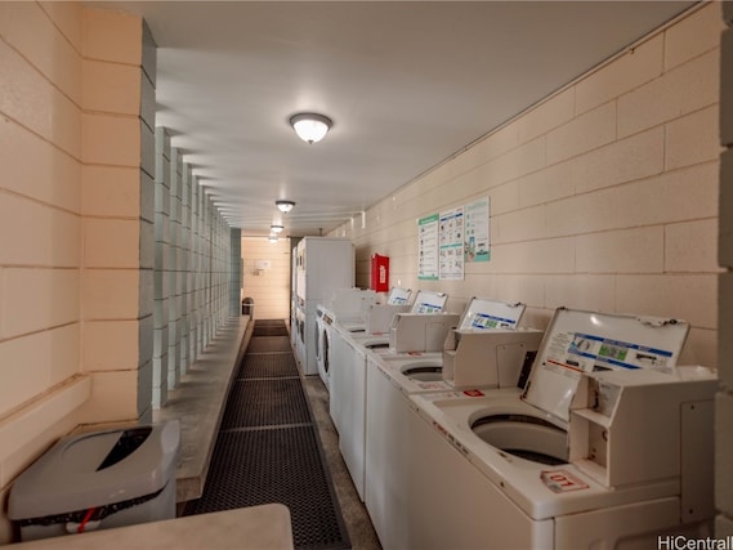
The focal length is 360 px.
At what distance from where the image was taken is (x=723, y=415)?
62 cm

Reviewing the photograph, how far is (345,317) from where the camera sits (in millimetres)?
3910

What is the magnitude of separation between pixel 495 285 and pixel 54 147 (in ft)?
7.55

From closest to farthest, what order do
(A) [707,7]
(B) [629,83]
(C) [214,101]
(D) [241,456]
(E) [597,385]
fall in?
(E) [597,385] → (A) [707,7] → (B) [629,83] → (C) [214,101] → (D) [241,456]

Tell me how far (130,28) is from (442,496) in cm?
210

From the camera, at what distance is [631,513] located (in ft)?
3.02

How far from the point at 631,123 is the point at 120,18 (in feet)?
6.88

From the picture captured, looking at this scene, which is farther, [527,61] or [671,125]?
[527,61]

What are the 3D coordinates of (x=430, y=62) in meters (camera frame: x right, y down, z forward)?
(0.29, -0.98, 1.66)

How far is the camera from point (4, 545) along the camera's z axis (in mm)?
836

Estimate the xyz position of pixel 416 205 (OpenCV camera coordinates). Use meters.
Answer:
(0.50, -0.70, 3.63)

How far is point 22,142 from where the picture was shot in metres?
1.00

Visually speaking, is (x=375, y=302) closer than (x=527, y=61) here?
No

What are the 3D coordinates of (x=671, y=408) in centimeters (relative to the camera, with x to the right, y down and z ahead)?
(80, 35, 98)

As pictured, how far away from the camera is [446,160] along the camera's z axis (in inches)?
120

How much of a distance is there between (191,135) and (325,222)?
14.2ft

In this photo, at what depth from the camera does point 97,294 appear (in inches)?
54.0

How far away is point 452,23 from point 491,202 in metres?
1.24

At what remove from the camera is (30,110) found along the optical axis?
1.03 metres

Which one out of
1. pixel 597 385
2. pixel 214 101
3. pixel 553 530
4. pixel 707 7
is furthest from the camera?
pixel 214 101

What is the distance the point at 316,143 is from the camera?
2.78m

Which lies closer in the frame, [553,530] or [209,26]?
[553,530]

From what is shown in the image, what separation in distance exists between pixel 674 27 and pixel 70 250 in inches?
93.2
